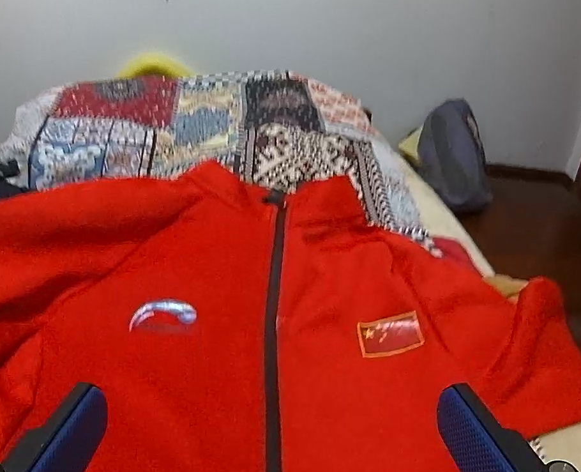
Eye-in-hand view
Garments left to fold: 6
Checking: how far is the curved silver logo at x=169, y=308 from my camera right now? (in cm) Round it.
=> Approximately 33 cm.
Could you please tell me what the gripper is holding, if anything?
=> Nothing
which one closer to camera, the point at x=225, y=306 or the point at x=320, y=158?
=> The point at x=225, y=306.
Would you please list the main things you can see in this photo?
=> Red jacket, patterned bedding, dark grey bag-like item, gripper fingers
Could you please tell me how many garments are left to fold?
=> 6 garments
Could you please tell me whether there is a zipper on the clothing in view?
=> Yes, there is a dark zipper down the front.
